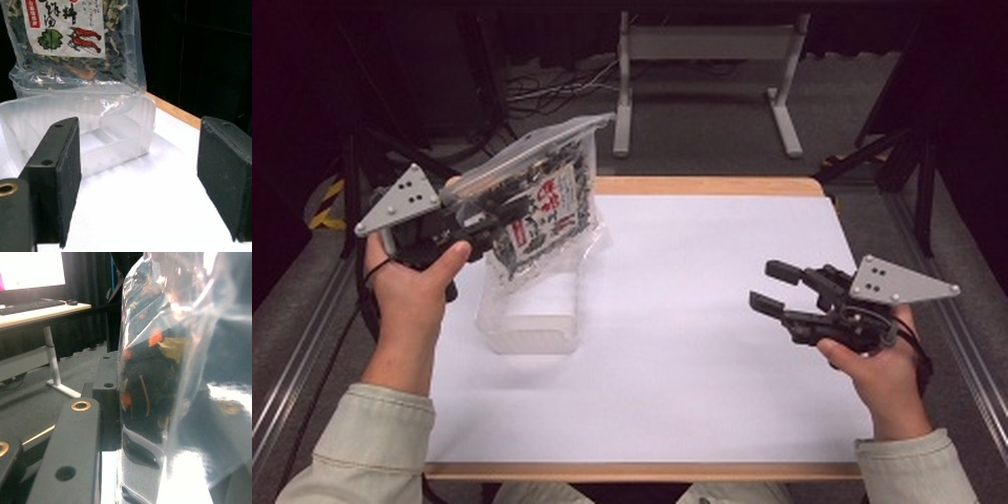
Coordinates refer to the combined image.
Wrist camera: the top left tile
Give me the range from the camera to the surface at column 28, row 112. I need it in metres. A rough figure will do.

Roughly 0.45m from the viewpoint.

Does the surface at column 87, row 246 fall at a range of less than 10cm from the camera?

No

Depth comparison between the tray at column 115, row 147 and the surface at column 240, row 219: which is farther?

It's the tray at column 115, row 147.

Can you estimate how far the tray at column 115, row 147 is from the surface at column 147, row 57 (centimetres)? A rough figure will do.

Straight line: 135cm.

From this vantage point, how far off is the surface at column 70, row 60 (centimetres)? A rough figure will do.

It's about 34cm away.

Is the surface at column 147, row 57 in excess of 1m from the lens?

Yes

